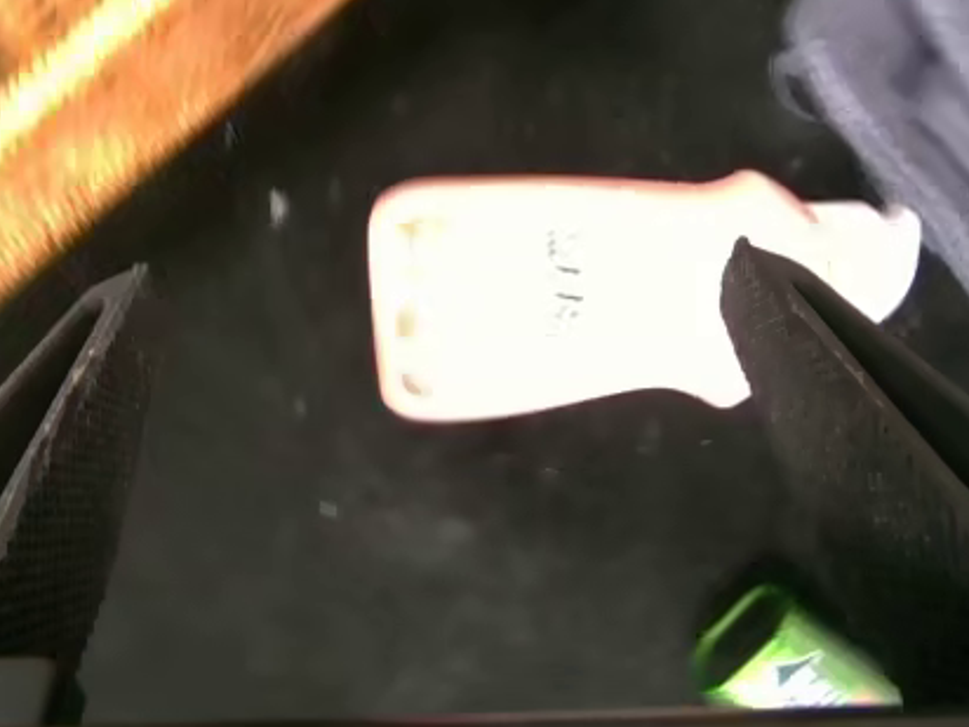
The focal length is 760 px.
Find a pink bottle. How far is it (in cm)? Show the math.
Position in the image: (558, 297)
Endpoints: (643, 181), (646, 388)
Size in the image = sqrt((646 - 643)^2 + (388 - 181)^2) = 207 px
Real size ≈ 4.5 cm
Depth = focal length * real size / size in the image = 760 * 4.5 / 207 = 16.5 cm
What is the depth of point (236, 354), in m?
0.198
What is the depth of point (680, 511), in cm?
18.9
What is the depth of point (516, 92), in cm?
18.2
